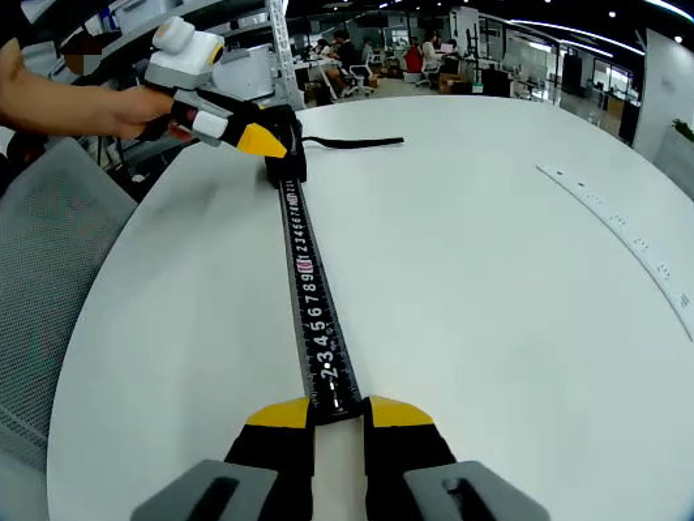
the point at (145, 435) ↔ the point at (213, 93) distance (inches): 13.4
the point at (560, 170) ↔ the point at (431, 328) distance (inches): 12.7
the point at (345, 55) ↔ the point at (325, 267) distance (inches): 178.2
sensor-to-point at (213, 93) distance (inches): 10.0
farther from viewpoint the point at (345, 55) vs the point at (560, 170): point at (345, 55)
depth reading for the point at (145, 435) (inches): 4.3
